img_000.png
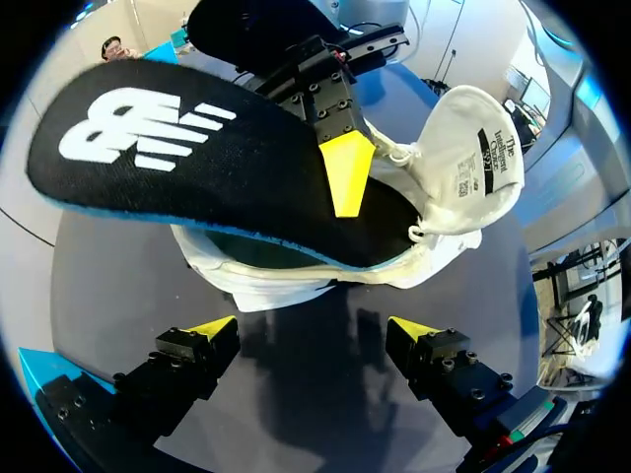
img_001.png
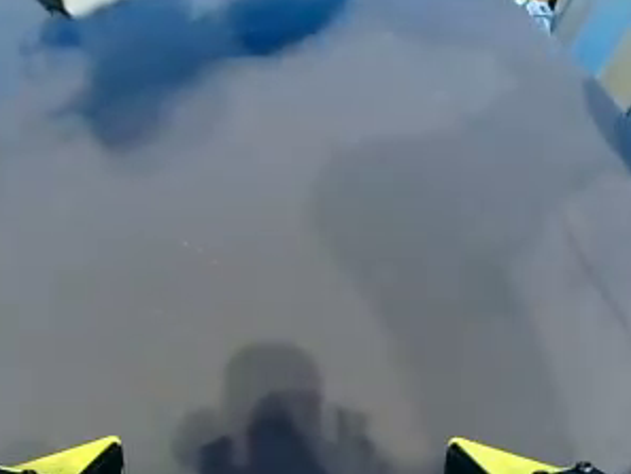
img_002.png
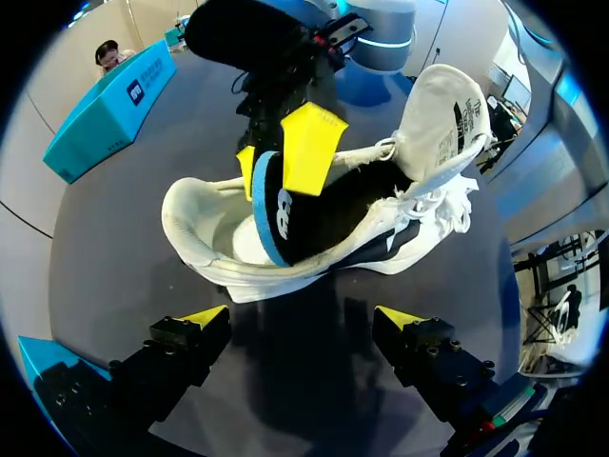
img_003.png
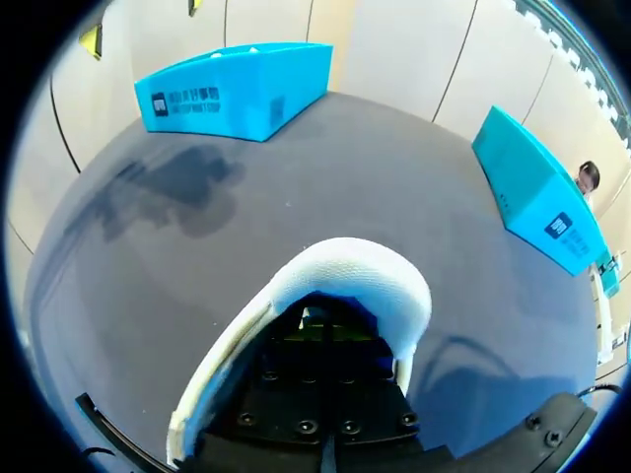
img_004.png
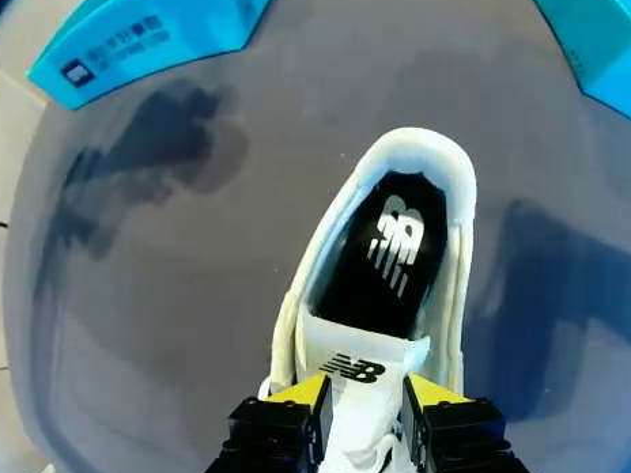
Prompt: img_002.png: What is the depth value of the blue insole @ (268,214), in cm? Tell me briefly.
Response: The blue insole @ (268,214) appears at a camera distance of 9.5 centimeters.

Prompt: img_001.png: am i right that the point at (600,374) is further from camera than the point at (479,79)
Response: No

